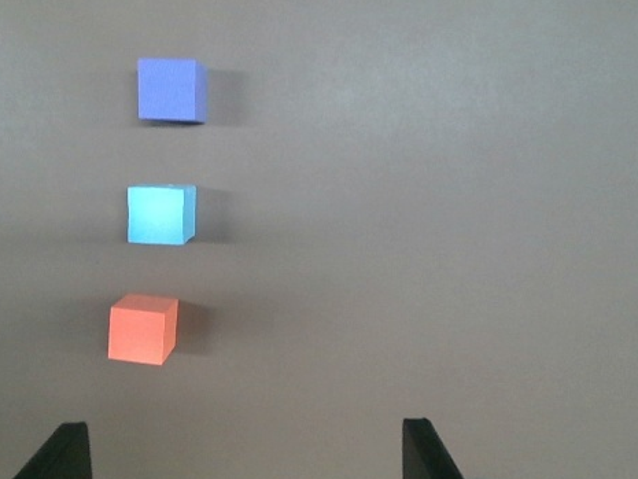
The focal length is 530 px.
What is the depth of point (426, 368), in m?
0.638
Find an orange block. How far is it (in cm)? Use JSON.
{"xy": [143, 328], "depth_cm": 58.7}
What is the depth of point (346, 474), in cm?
66.9
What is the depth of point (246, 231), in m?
0.622
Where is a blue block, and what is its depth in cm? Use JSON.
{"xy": [173, 85], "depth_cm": 53.9}
